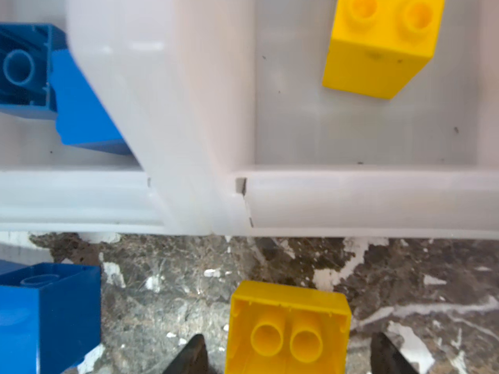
Q1. In a horizontally flipped copy of this image, which side of the square yellow plastic brick at 287,339 would the blue lego at 17,46 be on, left or right?
A1. right

Q2. Printed on a clear overhead transparency and flipped over, which side of the square yellow plastic brick at 287,339 would the blue brick at 32,309 show up on, right or left?
A2. right

Q3. Where would the blue lego at 17,46 land, top or bottom, once the image is given a quarter-turn clockwise?
A3. top

Q4. To close the sideways distance to the blue brick at 32,309, should the arm shift right or left as seen by the wrist camera?
A4. left

